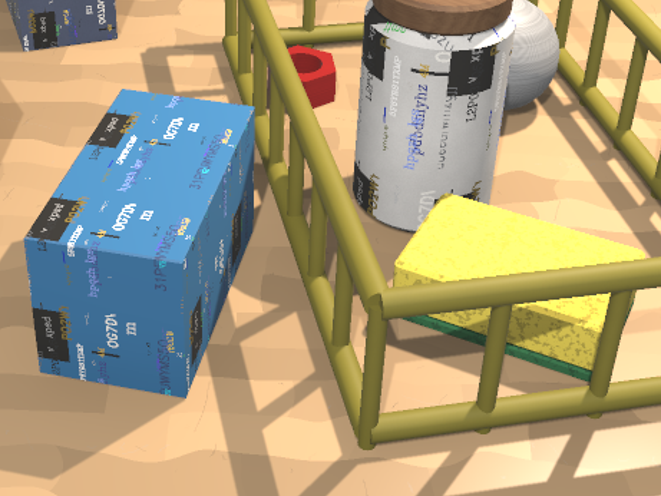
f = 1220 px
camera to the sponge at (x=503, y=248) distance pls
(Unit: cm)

56.4

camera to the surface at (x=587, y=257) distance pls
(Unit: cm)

56.2

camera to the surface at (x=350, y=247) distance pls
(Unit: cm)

48.2

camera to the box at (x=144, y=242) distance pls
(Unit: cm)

48.5

